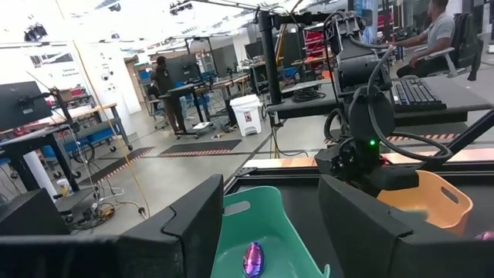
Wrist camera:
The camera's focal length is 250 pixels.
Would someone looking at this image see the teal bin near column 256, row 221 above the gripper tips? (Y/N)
N.

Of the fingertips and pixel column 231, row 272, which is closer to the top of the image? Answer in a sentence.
The fingertips are nearer the top of the image than pixel column 231, row 272.

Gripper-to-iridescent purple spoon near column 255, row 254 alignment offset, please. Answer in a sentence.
The offset is 0.000 metres to the left and 0.298 metres down.

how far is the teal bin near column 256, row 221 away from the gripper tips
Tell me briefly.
Close to 0.437 metres.

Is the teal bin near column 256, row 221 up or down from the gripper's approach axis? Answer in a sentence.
In the gripper's frame, pointing straight at the teal bin near column 256, row 221 requires the gripper to move down.

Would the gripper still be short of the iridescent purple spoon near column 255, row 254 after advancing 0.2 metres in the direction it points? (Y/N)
Y

